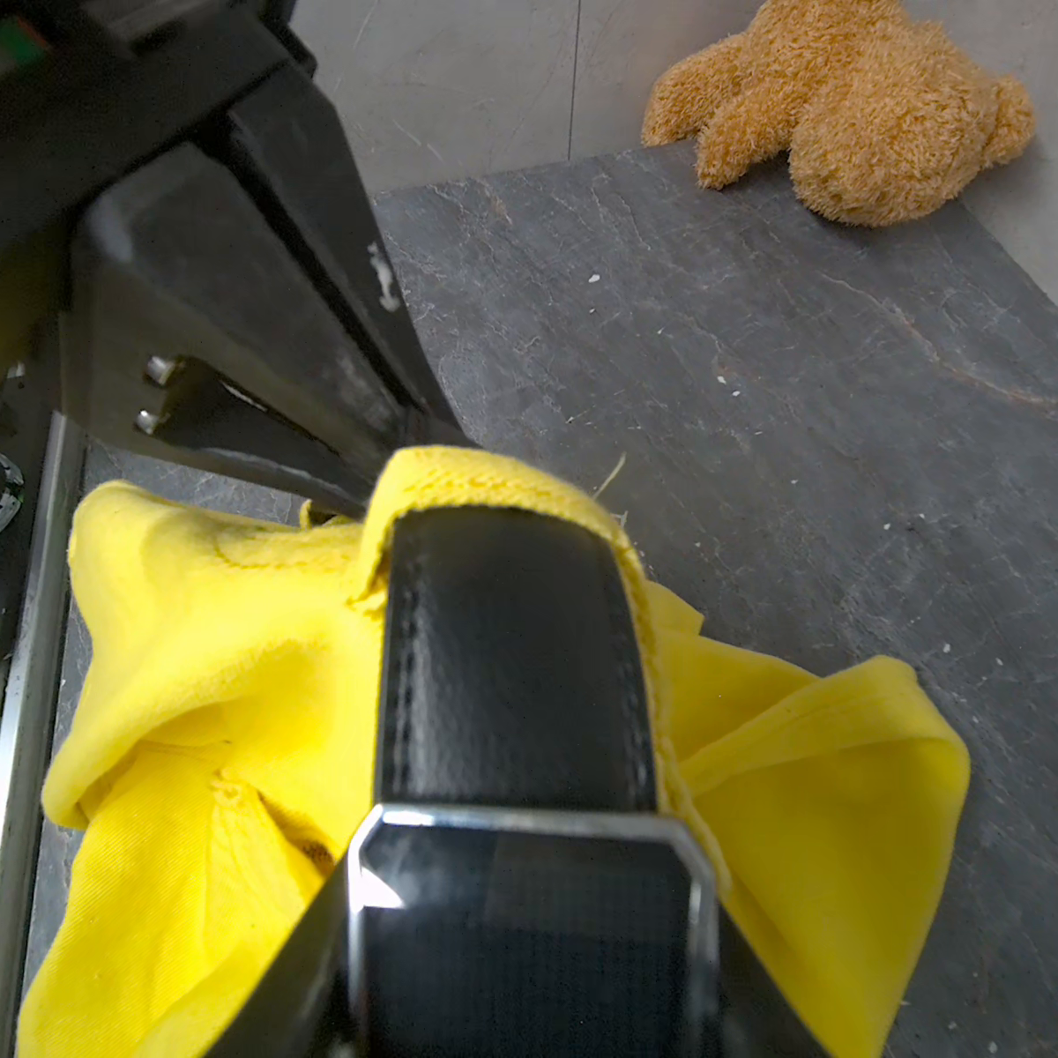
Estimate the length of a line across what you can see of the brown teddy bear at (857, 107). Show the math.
True size ≈ 28.0 cm
Opposite edges: (682, 61), (1021, 151)
Apparent size = √((1021 − 682)² + (151 − 61)²) = 351 px
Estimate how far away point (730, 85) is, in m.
0.51
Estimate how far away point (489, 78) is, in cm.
53.9
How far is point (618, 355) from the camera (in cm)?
42.5
